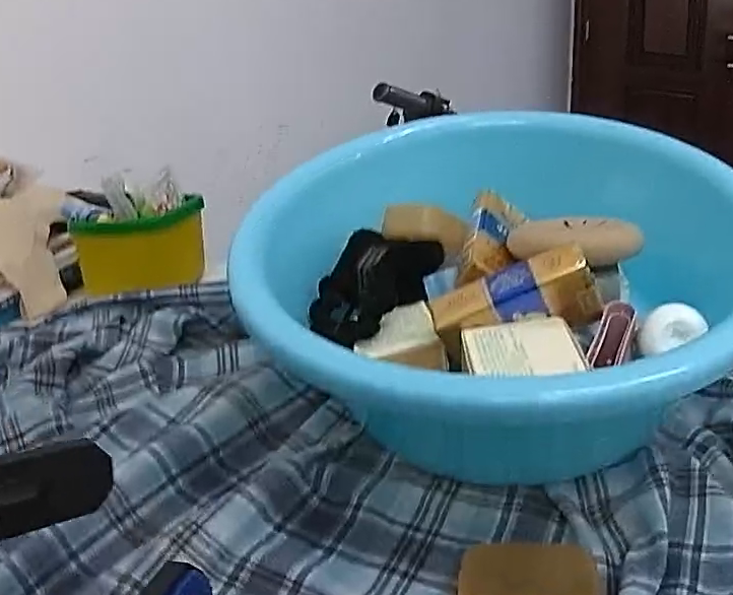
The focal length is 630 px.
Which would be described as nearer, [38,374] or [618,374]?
[618,374]

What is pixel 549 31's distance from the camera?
3229mm

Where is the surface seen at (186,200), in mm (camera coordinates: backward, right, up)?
(-636, -191, 105)

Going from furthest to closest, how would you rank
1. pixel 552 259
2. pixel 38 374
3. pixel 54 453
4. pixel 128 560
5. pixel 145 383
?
pixel 145 383 > pixel 38 374 > pixel 552 259 > pixel 128 560 > pixel 54 453

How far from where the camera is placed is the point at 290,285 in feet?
1.176

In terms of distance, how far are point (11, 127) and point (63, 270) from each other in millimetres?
289

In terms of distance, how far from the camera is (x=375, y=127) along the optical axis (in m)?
1.712

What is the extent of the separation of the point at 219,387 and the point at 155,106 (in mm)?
792

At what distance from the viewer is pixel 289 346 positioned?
0.844 feet

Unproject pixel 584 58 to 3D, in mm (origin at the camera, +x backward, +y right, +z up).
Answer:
(-3759, 1367, 1632)

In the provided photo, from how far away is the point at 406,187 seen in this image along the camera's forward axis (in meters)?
0.445

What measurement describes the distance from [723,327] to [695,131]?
402.3 centimetres

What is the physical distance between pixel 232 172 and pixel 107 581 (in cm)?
105.8

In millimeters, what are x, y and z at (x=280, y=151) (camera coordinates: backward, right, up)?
(-1358, -195, 325)

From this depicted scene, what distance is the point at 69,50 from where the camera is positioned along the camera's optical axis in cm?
82.4

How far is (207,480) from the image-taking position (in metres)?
0.337

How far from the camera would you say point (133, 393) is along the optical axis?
43.3cm

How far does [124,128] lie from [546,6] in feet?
9.323

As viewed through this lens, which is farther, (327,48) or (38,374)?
(327,48)

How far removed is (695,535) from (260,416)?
0.257 meters

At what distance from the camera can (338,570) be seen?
0.269 metres

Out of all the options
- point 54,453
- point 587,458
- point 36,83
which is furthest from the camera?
point 36,83

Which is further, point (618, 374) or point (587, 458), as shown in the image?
point (587, 458)
